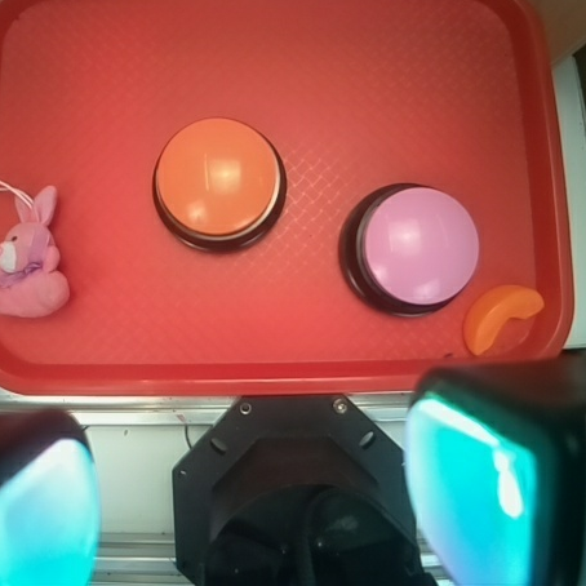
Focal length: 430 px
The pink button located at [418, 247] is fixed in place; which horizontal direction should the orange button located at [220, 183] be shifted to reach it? Right
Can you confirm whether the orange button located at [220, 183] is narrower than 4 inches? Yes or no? Yes
